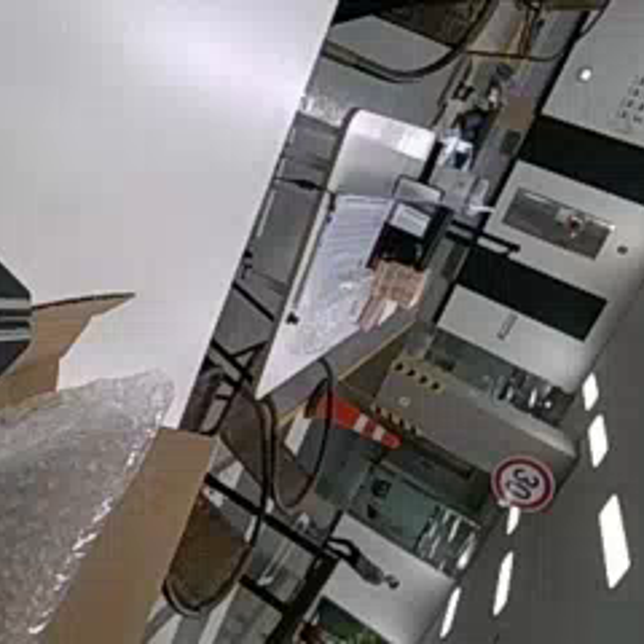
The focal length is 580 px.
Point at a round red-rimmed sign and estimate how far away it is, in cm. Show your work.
Location: (521, 476)
Opposite edges: (523, 457), (523, 508)
Apparent size = 508 - 457 = 51 px
Actual size ≈ 41.6 cm
Distance from the camera = focal length · actual size / apparent size = 580 · 41.6 / 51 = 473.1 cm
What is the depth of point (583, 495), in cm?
624.3
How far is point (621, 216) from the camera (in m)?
8.787
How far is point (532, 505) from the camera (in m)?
4.536
